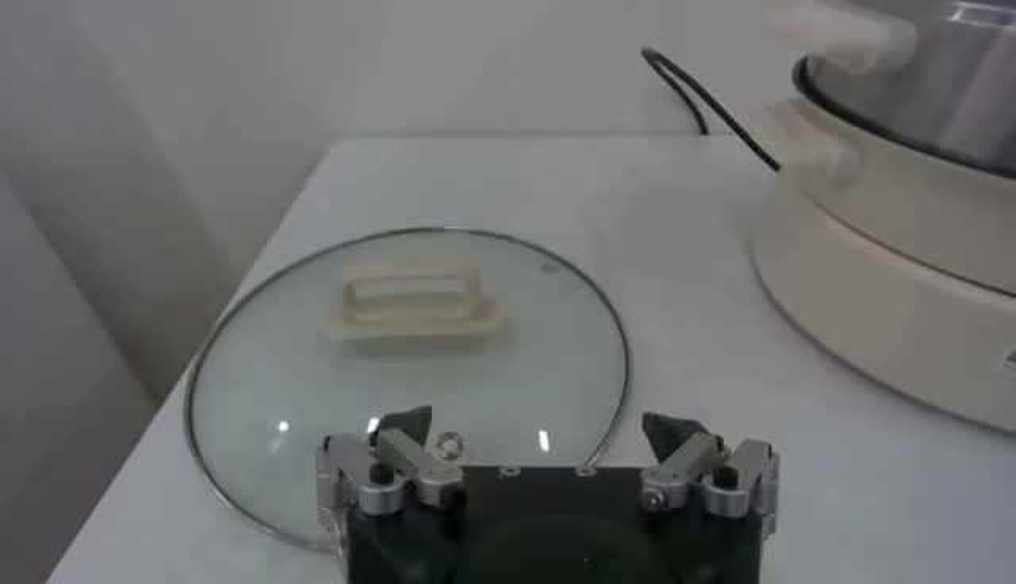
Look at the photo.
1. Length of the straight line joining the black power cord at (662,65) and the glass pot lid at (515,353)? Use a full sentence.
The 3D distance between the black power cord at (662,65) and the glass pot lid at (515,353) comes to 421 millimetres.
